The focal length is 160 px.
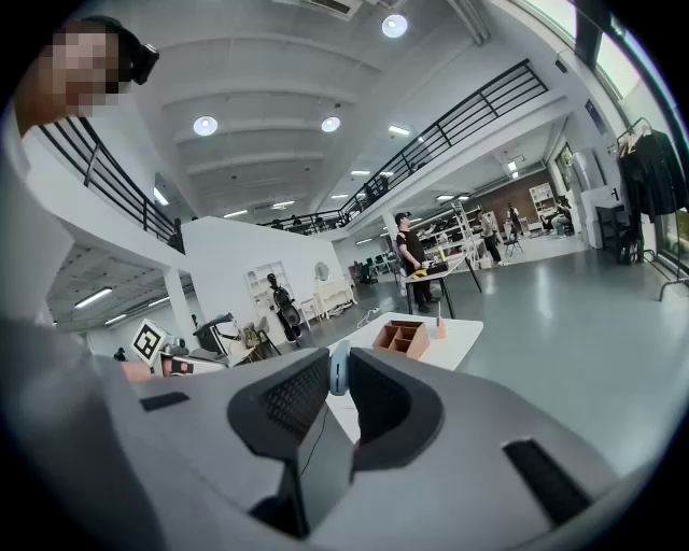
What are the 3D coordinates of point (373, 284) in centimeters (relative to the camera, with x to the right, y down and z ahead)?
(121.6, 53.9, 627.6)

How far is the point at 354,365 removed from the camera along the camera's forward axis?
0.095 meters

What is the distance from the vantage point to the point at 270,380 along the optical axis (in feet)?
0.200

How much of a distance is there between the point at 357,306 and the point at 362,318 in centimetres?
96.2

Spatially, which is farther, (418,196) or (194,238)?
(418,196)

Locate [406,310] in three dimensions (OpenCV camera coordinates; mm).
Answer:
(1208, 744, 2882)

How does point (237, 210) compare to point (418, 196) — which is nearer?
point (418, 196)

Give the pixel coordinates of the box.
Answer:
(403, 336)

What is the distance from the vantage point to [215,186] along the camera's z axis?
4546 millimetres

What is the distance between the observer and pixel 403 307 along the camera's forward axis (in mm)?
3078

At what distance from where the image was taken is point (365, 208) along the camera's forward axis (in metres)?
5.648

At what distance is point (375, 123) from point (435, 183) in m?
2.811

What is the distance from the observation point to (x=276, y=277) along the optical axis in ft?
13.108

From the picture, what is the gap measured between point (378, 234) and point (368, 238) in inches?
17.05

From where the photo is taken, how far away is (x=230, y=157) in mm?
3896

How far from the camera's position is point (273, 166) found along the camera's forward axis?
4830mm

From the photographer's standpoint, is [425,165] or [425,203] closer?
[425,165]

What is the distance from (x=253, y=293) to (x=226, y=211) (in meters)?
4.249
